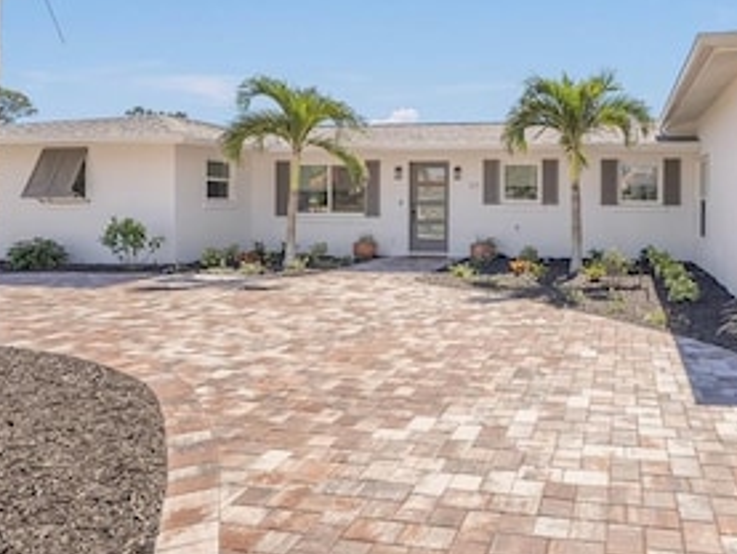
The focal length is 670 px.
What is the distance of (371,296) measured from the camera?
35.8ft

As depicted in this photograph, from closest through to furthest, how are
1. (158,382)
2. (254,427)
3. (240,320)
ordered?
(254,427)
(158,382)
(240,320)

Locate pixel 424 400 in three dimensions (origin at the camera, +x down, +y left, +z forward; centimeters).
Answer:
(97, -49, 552)

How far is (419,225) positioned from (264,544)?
1381cm

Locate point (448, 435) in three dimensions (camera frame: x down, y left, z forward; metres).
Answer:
(1.07, -0.59, 4.74)

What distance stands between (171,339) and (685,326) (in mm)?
6061

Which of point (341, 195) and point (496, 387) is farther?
point (341, 195)

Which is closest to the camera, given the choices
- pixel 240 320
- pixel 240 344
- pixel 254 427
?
pixel 254 427

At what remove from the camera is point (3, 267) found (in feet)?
54.5

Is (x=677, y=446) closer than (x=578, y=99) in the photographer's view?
Yes

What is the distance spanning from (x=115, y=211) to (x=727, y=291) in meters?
13.0

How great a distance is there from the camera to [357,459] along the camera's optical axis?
4426 mm

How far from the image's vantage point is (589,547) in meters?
3.17

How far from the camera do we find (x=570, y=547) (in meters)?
3.19

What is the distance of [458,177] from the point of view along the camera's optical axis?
16.3 m

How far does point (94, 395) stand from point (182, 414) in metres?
0.94

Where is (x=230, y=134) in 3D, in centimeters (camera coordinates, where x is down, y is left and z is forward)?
(-293, 263, 1428)

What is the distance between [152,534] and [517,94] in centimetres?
1066

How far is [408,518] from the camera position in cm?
361

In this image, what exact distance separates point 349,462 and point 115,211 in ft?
43.8

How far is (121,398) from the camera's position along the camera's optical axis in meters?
5.99

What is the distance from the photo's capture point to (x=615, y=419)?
4819 millimetres
